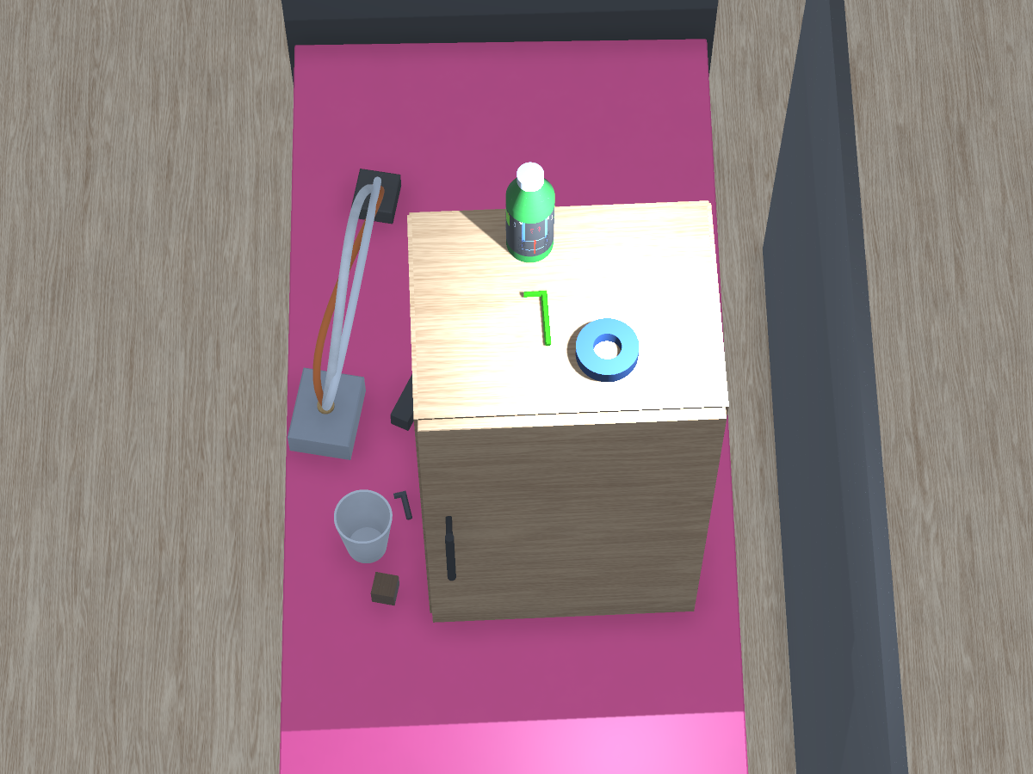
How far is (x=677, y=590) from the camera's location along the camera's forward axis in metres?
3.445

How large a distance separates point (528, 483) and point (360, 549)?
44.7 centimetres

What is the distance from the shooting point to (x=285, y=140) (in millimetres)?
4623

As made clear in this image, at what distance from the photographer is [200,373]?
4.432 metres

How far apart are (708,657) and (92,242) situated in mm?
1544

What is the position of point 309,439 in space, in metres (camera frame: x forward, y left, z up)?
(3.576, 0.276, -0.070)

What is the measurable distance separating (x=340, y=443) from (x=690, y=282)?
0.712m

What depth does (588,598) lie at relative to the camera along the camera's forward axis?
11.339 ft

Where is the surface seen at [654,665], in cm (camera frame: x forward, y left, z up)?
(348.9, -18.0, -36.3)

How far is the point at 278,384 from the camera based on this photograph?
174.12 inches

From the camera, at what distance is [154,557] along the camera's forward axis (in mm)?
4291

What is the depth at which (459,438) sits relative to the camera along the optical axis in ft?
9.789

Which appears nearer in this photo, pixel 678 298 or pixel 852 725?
pixel 678 298

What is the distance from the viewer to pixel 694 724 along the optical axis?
345.4 cm

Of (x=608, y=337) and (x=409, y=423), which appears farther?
(x=409, y=423)

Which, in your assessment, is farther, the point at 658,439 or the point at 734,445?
the point at 734,445

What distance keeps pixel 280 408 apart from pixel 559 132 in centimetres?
83.0
